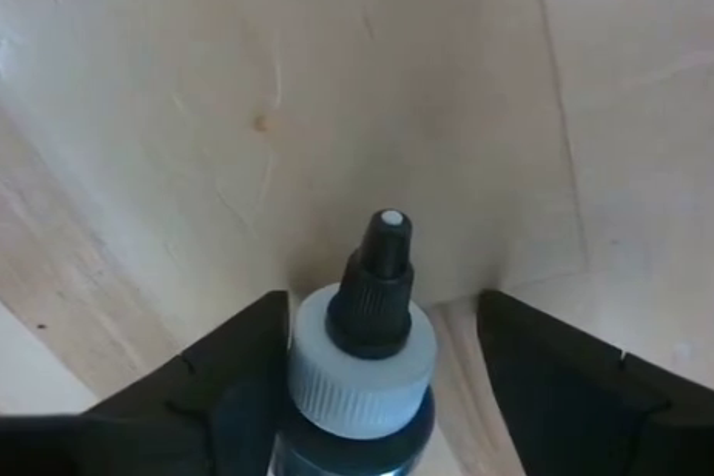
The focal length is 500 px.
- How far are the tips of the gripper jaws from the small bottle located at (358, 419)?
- 31 mm
